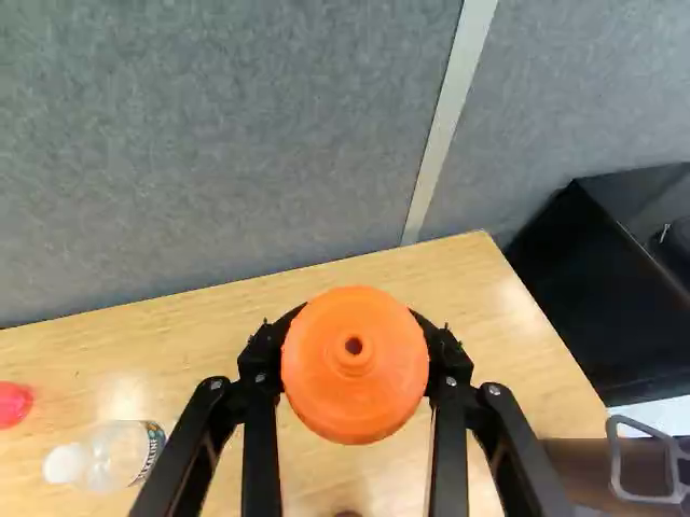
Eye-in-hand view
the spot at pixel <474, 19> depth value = 27.1 cm
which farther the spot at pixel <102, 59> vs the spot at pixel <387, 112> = The spot at pixel <387, 112>
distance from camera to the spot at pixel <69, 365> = 41.2 cm
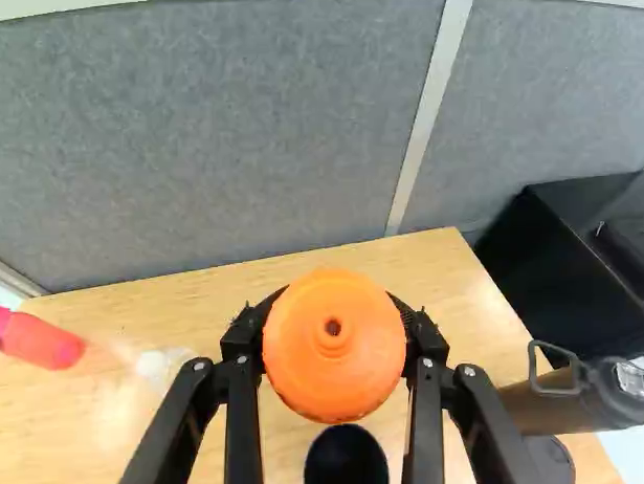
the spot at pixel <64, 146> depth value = 37.0 cm
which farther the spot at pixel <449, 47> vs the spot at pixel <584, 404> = The spot at pixel <449, 47>
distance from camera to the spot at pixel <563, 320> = 56.6 cm
